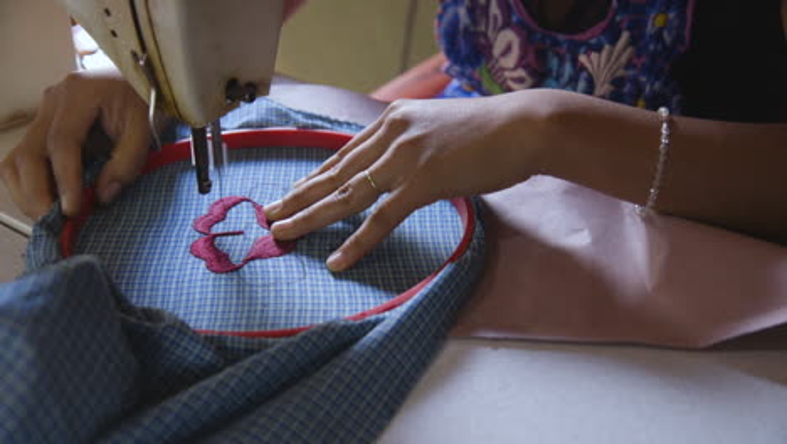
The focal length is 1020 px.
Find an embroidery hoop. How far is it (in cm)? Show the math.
Position in the image: (278, 142)
Edges: (86, 189), (470, 243)
Size in pixels = √((470 - 86)² + (243 - 189)²) = 388 px
True size ≈ 24.5 cm
Depth = focal length × true size / size in pixels = 1020 × 24.5 / 388 = 64.4 cm
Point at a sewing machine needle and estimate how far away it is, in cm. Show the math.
Position in the image: (217, 153)
Edges: (216, 121), (222, 195)
Size in pixels = √((222 - 216)² + (195 - 121)²) = 74 px
True size ≈ 4.0 cm
Depth = focal length × true size / size in pixels = 1020 × 4.0 / 74 = 55.1 cm
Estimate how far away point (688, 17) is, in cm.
64.1
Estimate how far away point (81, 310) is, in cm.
42.7
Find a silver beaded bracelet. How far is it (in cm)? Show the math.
Position in the image: (660, 162)
Edges: (649, 212), (668, 108)
Size in pixels = √((668 - 649)² + (212 - 108)²) = 106 px
True size ≈ 6.1 cm
Depth = focal length × true size / size in pixels = 1020 × 6.1 / 106 = 58.7 cm
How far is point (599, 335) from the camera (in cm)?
52.9
